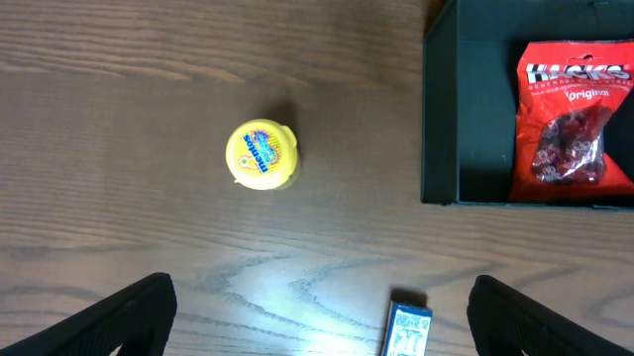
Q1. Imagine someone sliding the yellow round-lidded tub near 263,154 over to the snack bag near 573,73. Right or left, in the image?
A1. right

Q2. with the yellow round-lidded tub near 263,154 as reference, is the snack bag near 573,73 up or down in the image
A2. up

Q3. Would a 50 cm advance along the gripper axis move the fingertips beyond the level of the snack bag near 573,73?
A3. Yes

